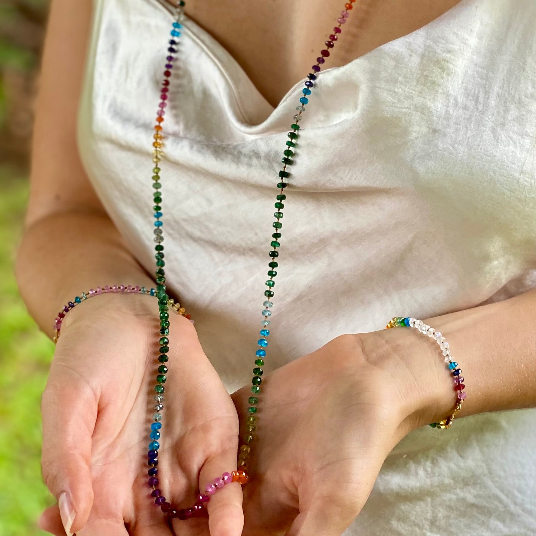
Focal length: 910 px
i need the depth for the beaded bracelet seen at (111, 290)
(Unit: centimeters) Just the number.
43.2

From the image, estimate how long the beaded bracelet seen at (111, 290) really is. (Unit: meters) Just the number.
0.060

